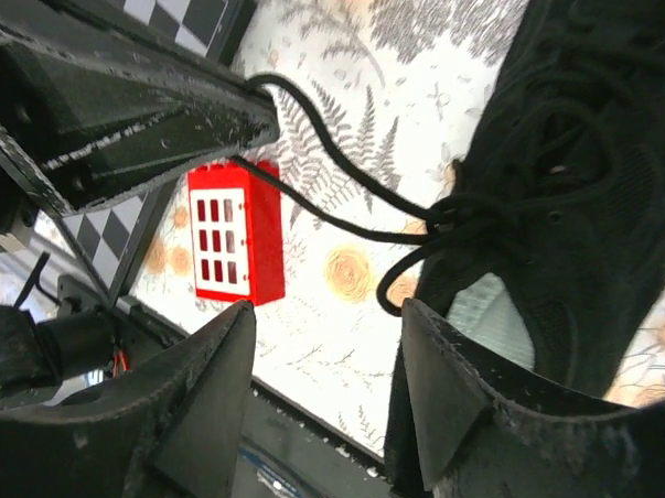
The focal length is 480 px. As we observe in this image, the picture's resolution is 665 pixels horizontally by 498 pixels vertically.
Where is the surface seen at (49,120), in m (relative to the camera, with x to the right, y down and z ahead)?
(-0.092, -0.042, 0.153)

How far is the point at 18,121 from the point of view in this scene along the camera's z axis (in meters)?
0.143

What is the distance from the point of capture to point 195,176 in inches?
13.66

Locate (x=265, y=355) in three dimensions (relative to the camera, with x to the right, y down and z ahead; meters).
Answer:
(-0.053, 0.084, 0.375)

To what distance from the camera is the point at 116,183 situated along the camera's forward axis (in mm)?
173

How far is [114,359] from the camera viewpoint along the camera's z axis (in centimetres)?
48.1

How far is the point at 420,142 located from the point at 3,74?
0.205 meters

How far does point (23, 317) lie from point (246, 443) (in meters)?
0.229

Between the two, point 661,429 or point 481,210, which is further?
point 481,210

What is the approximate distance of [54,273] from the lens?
0.551m

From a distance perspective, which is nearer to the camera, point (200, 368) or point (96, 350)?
point (200, 368)

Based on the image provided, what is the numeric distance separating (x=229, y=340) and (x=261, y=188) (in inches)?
9.08

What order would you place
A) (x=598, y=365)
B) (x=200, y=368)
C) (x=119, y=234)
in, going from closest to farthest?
(x=200, y=368) < (x=598, y=365) < (x=119, y=234)

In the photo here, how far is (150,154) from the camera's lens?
172 mm

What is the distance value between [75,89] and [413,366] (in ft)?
0.432

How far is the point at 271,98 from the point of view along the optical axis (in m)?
0.175

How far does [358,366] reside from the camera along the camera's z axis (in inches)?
12.81

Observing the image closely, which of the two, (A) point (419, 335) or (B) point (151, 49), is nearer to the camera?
(A) point (419, 335)

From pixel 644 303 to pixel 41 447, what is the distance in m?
0.192

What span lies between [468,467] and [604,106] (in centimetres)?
13.5

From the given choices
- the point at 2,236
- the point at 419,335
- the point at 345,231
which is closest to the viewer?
the point at 419,335

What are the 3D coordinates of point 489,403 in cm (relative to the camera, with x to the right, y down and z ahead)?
(2.3, 2.3, 7.1)

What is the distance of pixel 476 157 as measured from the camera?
0.588 ft
